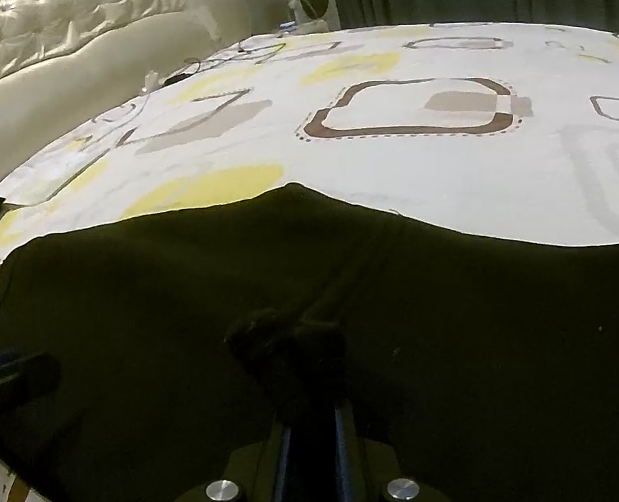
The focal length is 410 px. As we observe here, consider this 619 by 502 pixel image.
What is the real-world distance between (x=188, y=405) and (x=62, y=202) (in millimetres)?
517

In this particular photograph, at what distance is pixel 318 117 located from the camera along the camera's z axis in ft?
1.654

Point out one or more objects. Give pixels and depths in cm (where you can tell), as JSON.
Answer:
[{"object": "cream headboard", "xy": [5, 50]}, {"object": "pants", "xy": [489, 368], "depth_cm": 15.4}]

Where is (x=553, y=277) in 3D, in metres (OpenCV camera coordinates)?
(0.127, 0.010, 0.183)

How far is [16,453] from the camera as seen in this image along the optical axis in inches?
6.26

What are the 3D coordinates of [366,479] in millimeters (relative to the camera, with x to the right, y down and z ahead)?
(13, 51, 79)

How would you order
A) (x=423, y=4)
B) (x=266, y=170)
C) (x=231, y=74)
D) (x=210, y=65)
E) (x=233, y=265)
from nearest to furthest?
(x=233, y=265), (x=266, y=170), (x=231, y=74), (x=210, y=65), (x=423, y=4)

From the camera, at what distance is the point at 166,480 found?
14.0 centimetres

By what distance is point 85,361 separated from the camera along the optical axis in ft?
0.666

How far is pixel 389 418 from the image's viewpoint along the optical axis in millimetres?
145

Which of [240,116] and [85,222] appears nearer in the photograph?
[85,222]

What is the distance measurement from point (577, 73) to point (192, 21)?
139.5 centimetres

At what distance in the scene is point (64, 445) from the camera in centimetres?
15.9

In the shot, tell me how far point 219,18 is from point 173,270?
1.683 m

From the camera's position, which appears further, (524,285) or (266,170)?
(266,170)

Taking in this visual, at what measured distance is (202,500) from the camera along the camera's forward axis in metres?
0.070

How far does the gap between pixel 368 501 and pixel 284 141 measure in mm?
426

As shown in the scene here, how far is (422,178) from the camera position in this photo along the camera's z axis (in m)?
0.312
